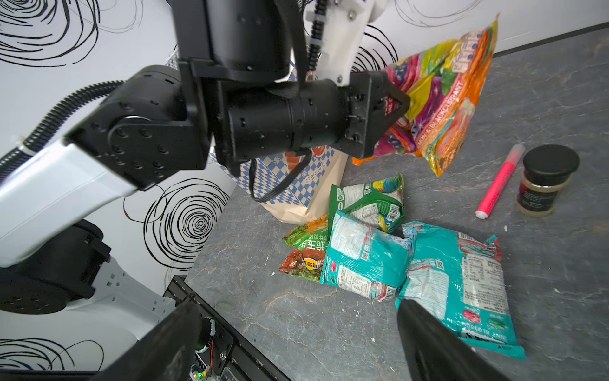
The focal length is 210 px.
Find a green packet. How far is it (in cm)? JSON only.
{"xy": [371, 201], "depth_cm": 39.6}
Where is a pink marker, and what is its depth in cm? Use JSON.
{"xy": [487, 204], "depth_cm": 32.8}
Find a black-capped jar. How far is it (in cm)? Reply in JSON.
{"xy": [550, 162], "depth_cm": 23.5}
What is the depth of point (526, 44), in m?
0.453
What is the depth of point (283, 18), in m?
0.123
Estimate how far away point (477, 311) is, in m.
0.257
